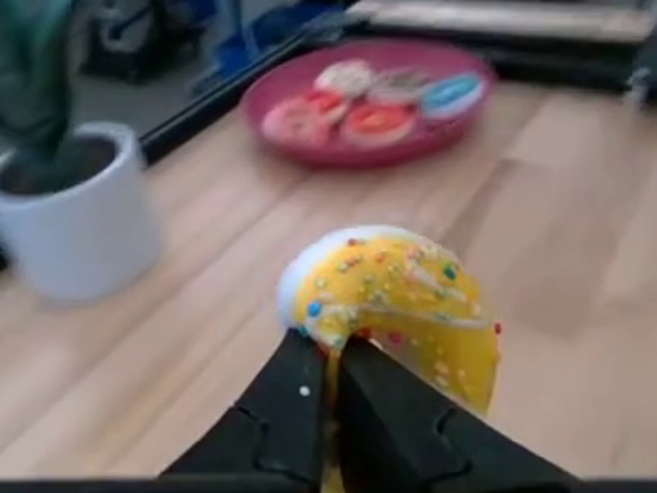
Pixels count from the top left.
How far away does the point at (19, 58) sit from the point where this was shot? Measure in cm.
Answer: 29.8 centimeters
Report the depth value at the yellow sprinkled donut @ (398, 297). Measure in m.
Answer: 0.106 meters
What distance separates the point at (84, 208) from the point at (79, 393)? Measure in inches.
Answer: 4.1 inches
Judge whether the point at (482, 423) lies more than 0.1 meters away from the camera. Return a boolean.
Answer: false
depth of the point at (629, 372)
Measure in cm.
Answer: 29.2 centimeters
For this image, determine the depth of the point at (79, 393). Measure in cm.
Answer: 31.2 centimeters
